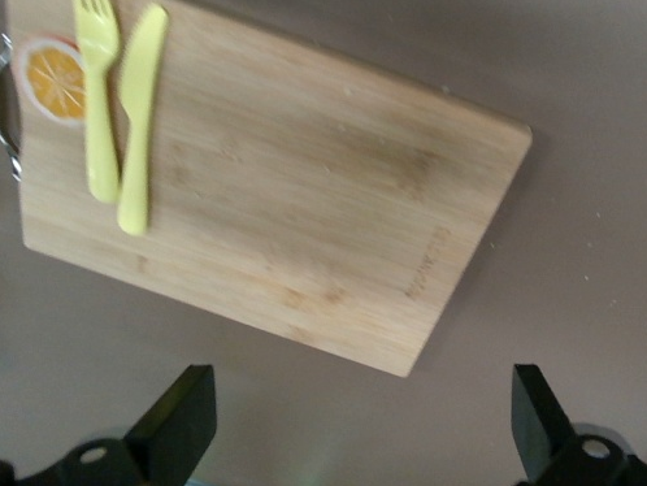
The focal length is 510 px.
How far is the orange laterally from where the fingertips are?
Left: 21.2 cm
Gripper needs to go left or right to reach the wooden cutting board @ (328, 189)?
Left
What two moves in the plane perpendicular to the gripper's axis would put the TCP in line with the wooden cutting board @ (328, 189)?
Left: 3.6 cm, then up: 4.4 cm
